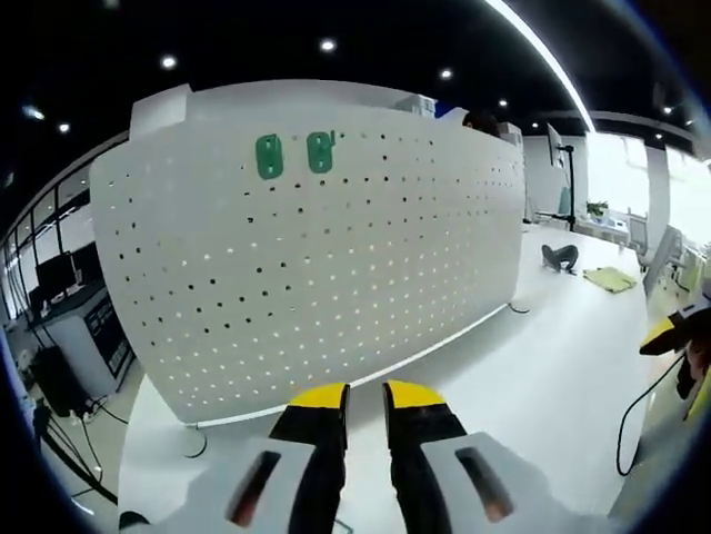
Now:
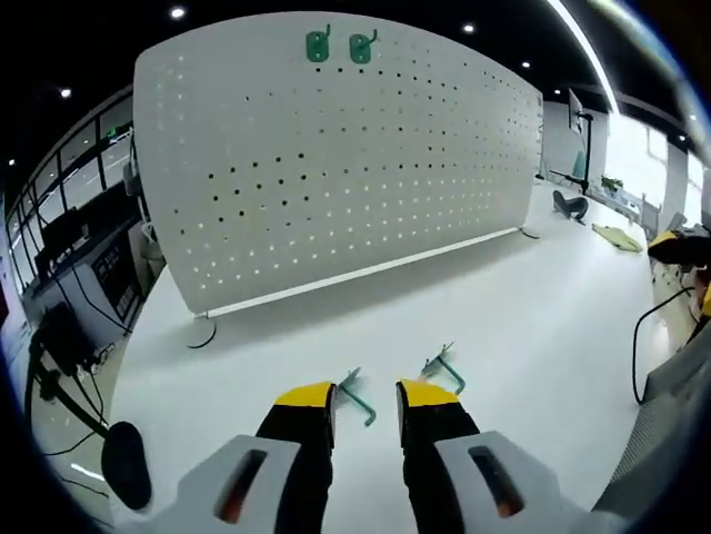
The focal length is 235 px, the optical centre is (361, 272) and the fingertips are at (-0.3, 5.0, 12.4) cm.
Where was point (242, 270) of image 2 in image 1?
[224, 394]
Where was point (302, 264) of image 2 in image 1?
[281, 387]
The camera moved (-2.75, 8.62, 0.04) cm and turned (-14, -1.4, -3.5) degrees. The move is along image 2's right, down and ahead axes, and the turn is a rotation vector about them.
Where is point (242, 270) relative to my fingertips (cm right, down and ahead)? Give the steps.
Same point in image 1: (224, 394)
Lens distortion: too large to triangulate
Estimated depth ≈ 26.7 cm
Right of the camera ≈ -14.8 cm
Down from the camera ≈ -0.2 cm
From the fingertips = (right, down, depth) − fingertips = (-14.8, -0.2, 26.7) − (-0.3, 5.0, 12.4) = (-14.5, -5.2, 14.3) cm
Is that point where the fingertips would close? no
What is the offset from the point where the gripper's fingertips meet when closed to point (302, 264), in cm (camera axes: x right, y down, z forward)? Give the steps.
Same point in image 1: (281, 387)
Lens distortion: too large to triangulate
Estimated depth ≈ 30.0 cm
Right of the camera = (x − centre x) × depth ÷ focal length = (302 − 361) × 30.0 ÷ 235 = -7.5 cm
Down from the camera = (y − centre y) × depth ÷ focal length = (264 − 272) × 30.0 ÷ 235 = -1.0 cm
From the fingertips = (right, down, depth) − fingertips = (-7.5, -1.0, 30.0) − (-0.3, 5.0, 12.4) = (-7.2, -6.0, 17.6) cm
Is that point where the fingertips would close? no
